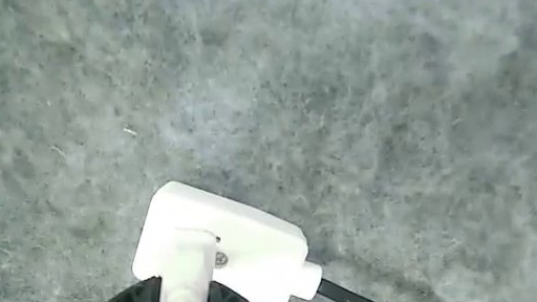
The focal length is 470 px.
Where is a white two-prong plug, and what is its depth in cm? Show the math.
Location: (186, 268)
Opposite edges: (162, 289), (207, 294)
Size in the image = sqrt((207 - 162)**2 + (294 - 289)**2) = 45 px
Actual size ~ 1.2 cm
Depth = focal length * actual size / size in the image = 470 * 1.2 / 45 = 12.5 cm
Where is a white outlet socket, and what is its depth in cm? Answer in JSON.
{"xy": [235, 243], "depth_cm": 14.6}
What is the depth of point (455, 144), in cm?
14.7
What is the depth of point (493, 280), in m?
0.160
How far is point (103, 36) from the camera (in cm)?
14.3
